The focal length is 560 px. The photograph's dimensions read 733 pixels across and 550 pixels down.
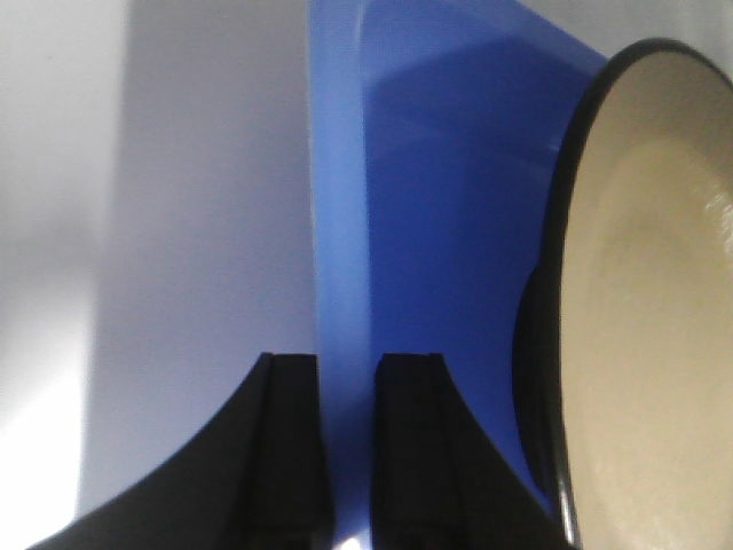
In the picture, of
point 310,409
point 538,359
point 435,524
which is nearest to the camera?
point 435,524

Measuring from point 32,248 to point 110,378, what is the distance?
43 mm

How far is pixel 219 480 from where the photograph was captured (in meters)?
0.067

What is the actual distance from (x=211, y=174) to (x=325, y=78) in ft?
0.281

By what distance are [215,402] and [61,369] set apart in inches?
1.82

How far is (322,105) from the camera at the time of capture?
0.366ft

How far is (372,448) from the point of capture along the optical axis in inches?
3.31

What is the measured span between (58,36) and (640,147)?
180 millimetres

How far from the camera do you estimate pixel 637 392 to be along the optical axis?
184 mm

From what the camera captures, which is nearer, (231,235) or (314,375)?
(314,375)

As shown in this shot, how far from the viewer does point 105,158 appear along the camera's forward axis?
170 millimetres

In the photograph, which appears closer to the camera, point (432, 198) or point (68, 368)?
point (68, 368)

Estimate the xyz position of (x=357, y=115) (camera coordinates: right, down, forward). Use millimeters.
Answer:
(1, -27, 112)

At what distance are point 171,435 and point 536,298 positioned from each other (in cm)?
11.9

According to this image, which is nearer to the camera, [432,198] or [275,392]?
[275,392]

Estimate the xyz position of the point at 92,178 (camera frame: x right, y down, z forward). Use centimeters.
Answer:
(-7.7, -2.1, 16.8)

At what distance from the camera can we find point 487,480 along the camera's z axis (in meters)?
0.071

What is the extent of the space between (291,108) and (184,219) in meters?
0.057

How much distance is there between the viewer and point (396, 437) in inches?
3.14

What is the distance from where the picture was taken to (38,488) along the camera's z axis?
15.5cm

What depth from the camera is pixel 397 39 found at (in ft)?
0.531

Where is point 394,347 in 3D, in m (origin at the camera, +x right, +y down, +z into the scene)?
(0.014, 0.033, 0.190)

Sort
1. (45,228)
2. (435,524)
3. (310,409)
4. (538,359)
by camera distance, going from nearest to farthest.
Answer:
(435,524) < (310,409) < (538,359) < (45,228)
